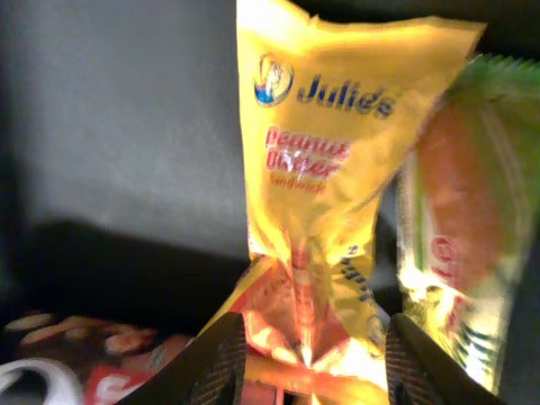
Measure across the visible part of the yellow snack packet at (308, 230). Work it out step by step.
True span ≈ 8.9 cm
Edges: (277, 359), (358, 24)
Apparent span = √((358 − 277)² + (359 − 24)²) = 345 px
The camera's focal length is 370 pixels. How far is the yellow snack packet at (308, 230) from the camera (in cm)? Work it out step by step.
Depth = focal length × true span / apparent span = 370 × 8.9 / 345 = 9.5 cm
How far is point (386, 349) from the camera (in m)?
0.095
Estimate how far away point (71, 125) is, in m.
0.121
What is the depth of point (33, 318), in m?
0.130
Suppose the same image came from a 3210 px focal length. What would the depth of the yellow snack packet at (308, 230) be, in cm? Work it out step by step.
Depth = focal length × true span / apparent span = 3210 × 8.9 / 345 = 82.8 cm
